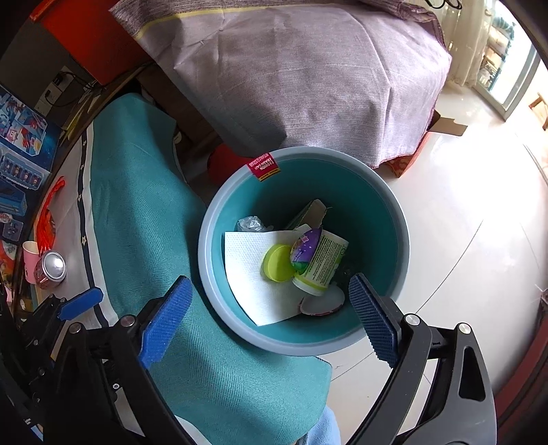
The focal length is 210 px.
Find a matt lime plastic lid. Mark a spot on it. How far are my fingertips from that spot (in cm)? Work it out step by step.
Where the fingertips would meet: pixel (272, 278), depth: about 12.9 cm
Matt lime plastic lid: pixel (278, 269), depth: about 28.9 cm
Forward = object depth - fingertip depth = 28.9 - 12.9 = 16.0 cm
Right of the fingertips: about 1.0 cm
Down from the fingertips: about 3.2 cm
Total distance = sqrt(forward^2 + right^2 + down^2) = sqrt(16.0^2 + 1.0^2 + 3.2^2) = 16.3 cm
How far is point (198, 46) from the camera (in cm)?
29.6
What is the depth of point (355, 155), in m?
0.266
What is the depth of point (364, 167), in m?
0.220
